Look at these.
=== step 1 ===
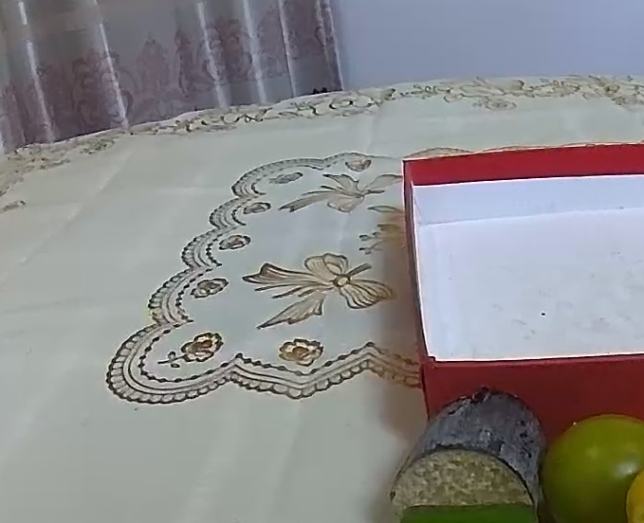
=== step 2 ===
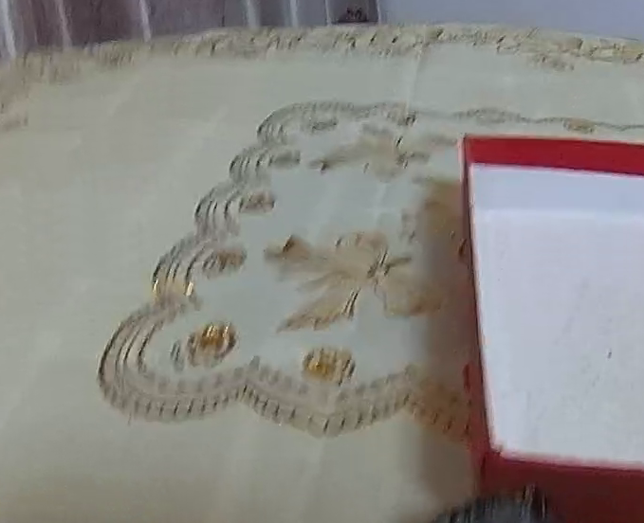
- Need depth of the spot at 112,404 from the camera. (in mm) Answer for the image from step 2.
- Close to 223 millimetres.
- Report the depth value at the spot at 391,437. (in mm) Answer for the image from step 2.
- Close to 201 millimetres.
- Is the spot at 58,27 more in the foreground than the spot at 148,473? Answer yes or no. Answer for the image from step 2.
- no
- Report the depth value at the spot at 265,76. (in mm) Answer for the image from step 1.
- Approximately 1326 millimetres.
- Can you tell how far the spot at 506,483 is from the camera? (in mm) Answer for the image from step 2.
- Estimated at 150 millimetres.
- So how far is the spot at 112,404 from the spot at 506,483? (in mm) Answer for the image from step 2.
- About 132 millimetres, straight-line.
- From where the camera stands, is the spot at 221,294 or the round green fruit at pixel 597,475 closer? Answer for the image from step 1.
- The round green fruit at pixel 597,475 is nearer the lens.
